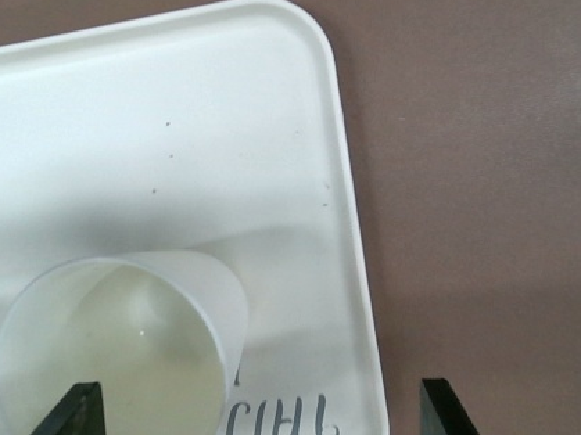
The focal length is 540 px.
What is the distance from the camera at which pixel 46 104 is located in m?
0.248

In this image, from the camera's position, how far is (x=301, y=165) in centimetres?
23.6

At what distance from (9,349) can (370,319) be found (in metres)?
0.137

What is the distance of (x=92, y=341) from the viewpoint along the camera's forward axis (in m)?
0.221

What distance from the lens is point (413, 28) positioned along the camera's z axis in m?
0.228

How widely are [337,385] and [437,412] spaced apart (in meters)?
0.116

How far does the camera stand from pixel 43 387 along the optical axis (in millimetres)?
191

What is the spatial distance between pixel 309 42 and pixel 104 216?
123 millimetres

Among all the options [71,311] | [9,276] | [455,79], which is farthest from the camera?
[9,276]

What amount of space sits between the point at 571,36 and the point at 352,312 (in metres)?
0.150

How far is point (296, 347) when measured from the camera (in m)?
0.243

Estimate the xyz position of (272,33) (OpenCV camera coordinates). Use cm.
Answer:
(-0.8, -8.0, 23.1)

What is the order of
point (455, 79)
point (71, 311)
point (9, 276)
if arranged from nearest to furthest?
point (71, 311) < point (455, 79) < point (9, 276)

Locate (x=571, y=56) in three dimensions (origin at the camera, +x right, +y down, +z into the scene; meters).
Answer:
(0.119, -0.068, 0.221)

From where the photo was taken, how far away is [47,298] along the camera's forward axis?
0.187 meters

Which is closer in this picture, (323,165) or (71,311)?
(71,311)

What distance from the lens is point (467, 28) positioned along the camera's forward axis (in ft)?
0.739

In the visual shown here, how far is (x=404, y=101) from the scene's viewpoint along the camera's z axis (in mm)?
231

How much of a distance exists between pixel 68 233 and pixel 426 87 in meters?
0.176

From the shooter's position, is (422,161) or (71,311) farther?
(422,161)

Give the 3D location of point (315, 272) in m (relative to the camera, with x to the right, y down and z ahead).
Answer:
(0.011, 0.024, 0.239)

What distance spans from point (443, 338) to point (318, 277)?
6.1cm
